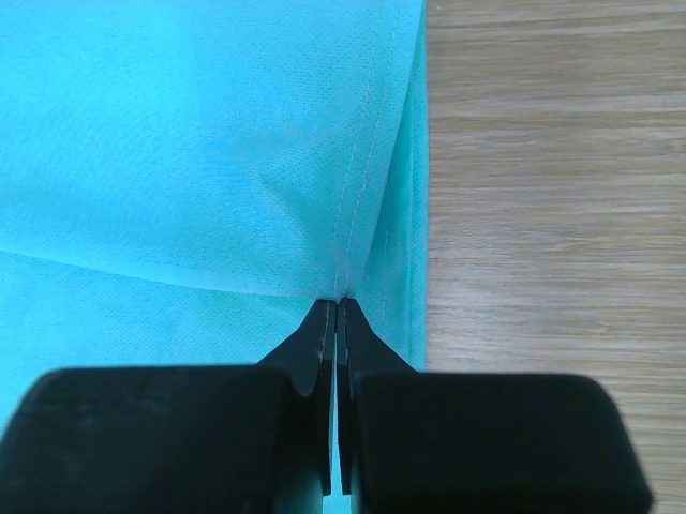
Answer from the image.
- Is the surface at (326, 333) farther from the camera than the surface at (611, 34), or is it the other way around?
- The surface at (611, 34).
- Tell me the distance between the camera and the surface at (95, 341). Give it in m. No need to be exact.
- About 0.19m.
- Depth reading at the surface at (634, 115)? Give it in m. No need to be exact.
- About 0.15m.
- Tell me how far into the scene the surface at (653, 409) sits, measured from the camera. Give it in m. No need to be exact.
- About 0.17m.
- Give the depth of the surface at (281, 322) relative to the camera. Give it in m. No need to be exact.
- About 0.18m.
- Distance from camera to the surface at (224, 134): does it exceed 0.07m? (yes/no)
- Yes.
